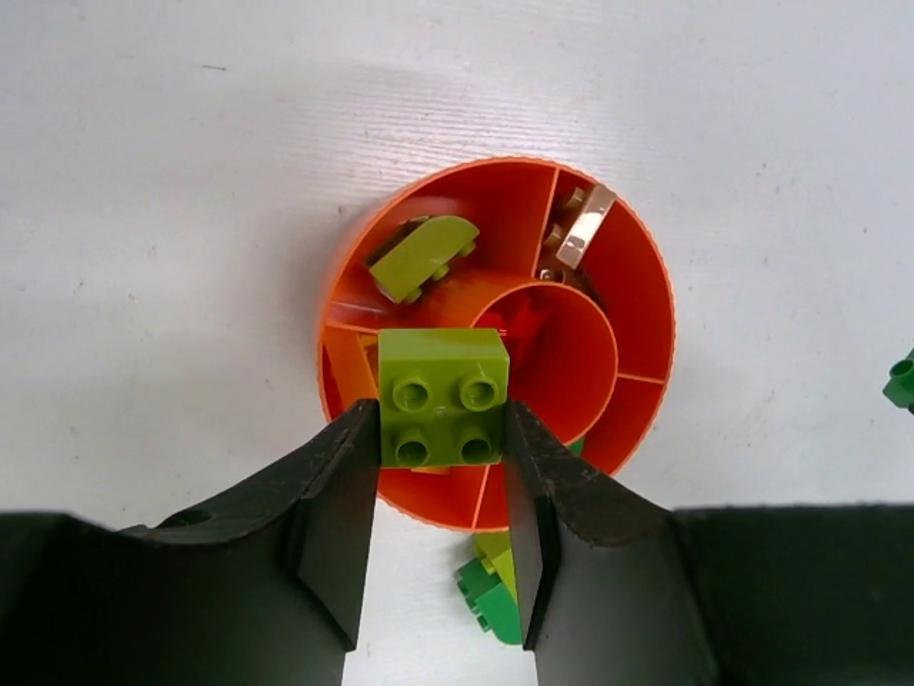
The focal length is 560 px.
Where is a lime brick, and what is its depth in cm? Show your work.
Position in the image: (443, 389)
Edges: (443, 329), (443, 466)
Apparent span = 466 - 329 = 137 px
Actual span ≈ 3.5 cm
Distance from the camera = focal length * actual span / apparent span = 560 * 3.5 / 137 = 14.3 cm
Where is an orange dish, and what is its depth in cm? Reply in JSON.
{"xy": [634, 307], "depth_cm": 25.2}
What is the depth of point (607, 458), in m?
0.25
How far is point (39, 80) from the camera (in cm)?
23.1
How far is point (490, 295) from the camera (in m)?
0.19
